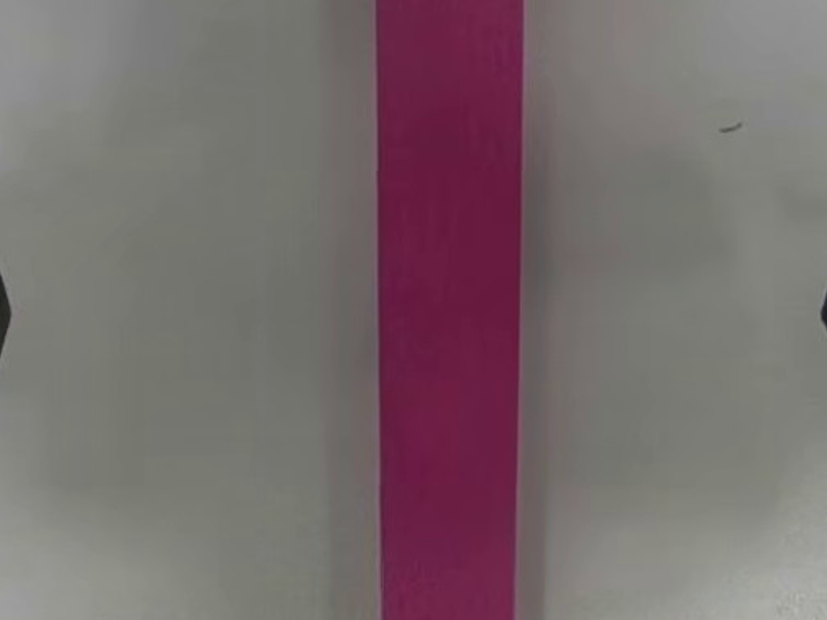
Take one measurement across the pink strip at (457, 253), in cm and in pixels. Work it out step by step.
Actual span ≈ 1.7 cm
Opposite edges: (379, 253), (519, 253)
Span in the image = 519 - 379 = 140 px
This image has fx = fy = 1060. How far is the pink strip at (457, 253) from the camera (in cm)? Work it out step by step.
Distance from the camera = focal length · actual span / span in the image = 1060 · 1.7 / 140 = 12.9 cm
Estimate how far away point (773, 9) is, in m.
0.13
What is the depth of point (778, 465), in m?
0.14
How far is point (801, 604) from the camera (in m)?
0.14
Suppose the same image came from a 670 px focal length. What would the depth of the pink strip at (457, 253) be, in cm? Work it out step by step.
Distance from the camera = focal length · actual span / span in the image = 670 · 1.7 / 140 = 8.1 cm
